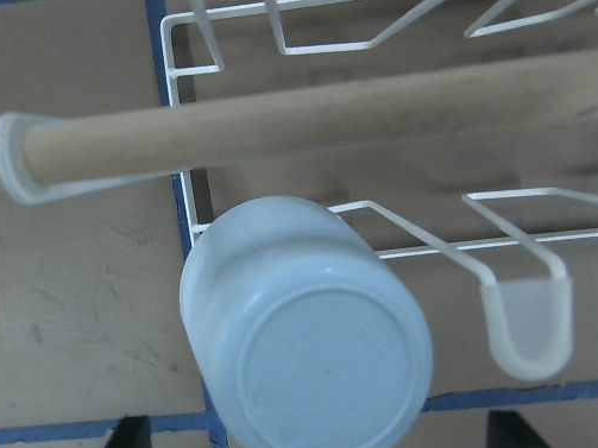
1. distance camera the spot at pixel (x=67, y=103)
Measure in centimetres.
28.2 cm
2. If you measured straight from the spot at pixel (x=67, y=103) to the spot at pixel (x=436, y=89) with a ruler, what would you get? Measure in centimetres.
23.1 cm
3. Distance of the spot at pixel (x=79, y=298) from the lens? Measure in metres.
0.296 m
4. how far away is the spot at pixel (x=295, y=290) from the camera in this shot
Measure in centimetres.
13.2 cm
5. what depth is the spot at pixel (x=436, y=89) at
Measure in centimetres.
10.8 cm
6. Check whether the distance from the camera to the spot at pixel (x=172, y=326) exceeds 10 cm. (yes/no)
Yes
